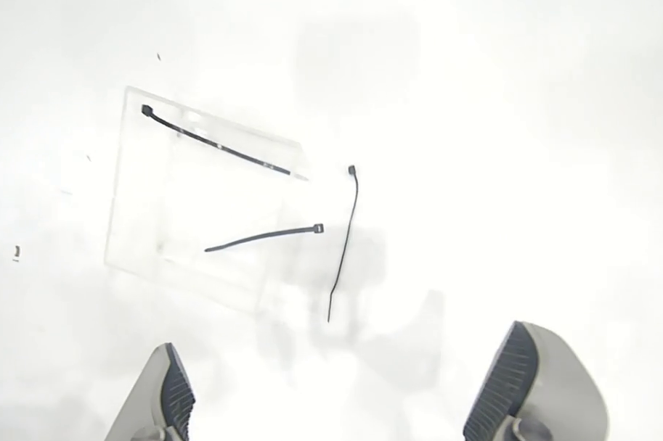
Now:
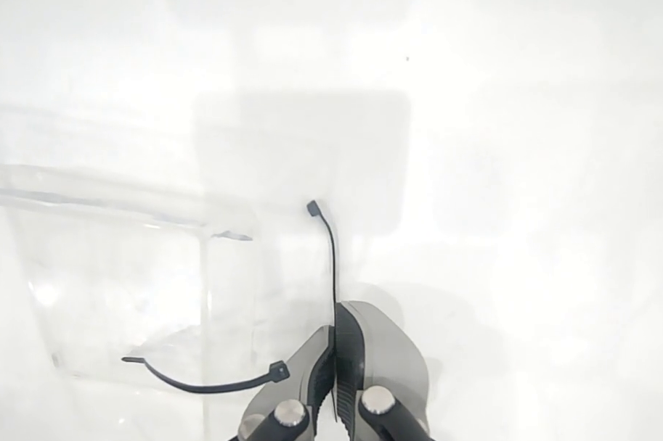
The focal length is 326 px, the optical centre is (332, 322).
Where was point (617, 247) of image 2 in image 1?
[515, 216]
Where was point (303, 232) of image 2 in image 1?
[340, 181]
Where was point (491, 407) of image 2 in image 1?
[442, 322]
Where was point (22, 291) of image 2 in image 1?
[158, 196]
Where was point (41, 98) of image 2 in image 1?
[218, 89]
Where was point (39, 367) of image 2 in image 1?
[144, 252]
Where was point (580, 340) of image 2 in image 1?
[498, 276]
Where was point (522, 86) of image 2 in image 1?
[464, 122]
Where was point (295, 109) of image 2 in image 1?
[349, 115]
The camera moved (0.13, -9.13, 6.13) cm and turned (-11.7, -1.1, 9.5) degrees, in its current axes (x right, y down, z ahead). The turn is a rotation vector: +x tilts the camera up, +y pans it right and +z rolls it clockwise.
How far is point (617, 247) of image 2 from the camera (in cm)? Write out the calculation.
Match in image 1: (515, 216)
Lens distortion: small
Corrected for the turn = (515, 216) rotated by (11.7, 1.1, -9.5) degrees = (515, 100)
Disparity in y = 100 − 247 = -147 px
Pixels from centre = 100 − 322 = -222 px
Depth = (focal length × move down − pixels from centre × move ahead) / disparity = (326 × (-9.13) − (-222) × 6.13) / (-147) = (-2976.38 − (-1360.86)) / (-147) = -1615.52 / (-147) = 11.0 cm
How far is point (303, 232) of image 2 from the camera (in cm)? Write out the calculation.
Match in image 1: (340, 181)
Lens distortion: small
Corrected for the turn = (340, 181) rotated by (11.7, 1.1, -9.5) degrees = (315, 93)
Disparity in y = 93 − 232 = -139 px
Pixels from centre = 93 − 322 = -229 px
Depth = (focal length × move down − pixels from centre × move ahead) / disparity = (326 × (-9.13) − (-229) × 6.13) / (-139) = (-2976.38 − (-1403.77)) / (-139) = -1572.61 / (-139) = 11.3 cm
